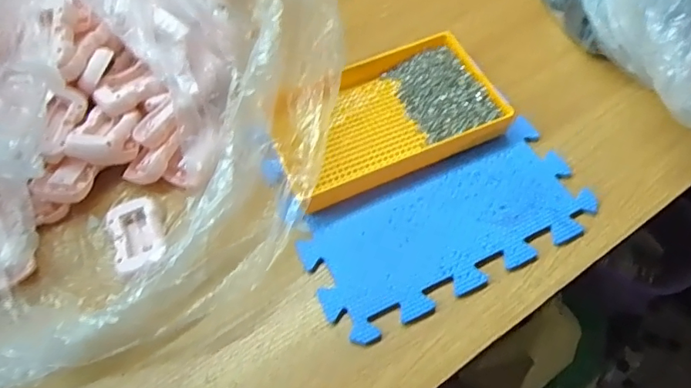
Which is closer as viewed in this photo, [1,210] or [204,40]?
[1,210]

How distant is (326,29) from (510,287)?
34.3 centimetres

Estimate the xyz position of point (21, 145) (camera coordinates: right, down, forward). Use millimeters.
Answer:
(-281, -44, 471)

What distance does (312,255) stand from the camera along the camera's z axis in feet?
1.69

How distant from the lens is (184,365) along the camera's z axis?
1.572 feet

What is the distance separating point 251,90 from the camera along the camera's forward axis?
0.51 m

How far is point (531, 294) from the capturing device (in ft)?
1.57

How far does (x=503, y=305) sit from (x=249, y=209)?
10.10 inches

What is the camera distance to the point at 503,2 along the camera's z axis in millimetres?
717

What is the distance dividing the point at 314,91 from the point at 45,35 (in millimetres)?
303

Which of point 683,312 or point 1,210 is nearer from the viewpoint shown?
point 1,210

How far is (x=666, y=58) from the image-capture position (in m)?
0.48

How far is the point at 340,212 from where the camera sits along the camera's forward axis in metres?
0.53

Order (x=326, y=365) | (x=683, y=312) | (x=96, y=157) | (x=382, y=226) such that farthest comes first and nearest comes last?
(x=683, y=312) → (x=96, y=157) → (x=382, y=226) → (x=326, y=365)

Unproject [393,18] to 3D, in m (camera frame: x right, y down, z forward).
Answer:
(0.065, -0.236, 0.682)

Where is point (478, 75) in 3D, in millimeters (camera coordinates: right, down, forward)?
(153, -136, 582)

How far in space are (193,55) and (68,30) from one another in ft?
0.48

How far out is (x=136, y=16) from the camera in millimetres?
572

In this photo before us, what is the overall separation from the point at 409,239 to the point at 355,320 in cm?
9.4

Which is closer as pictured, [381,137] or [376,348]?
[376,348]

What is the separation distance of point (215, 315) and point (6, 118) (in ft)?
0.85

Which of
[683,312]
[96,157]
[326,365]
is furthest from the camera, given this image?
[683,312]

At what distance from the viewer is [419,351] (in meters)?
0.47
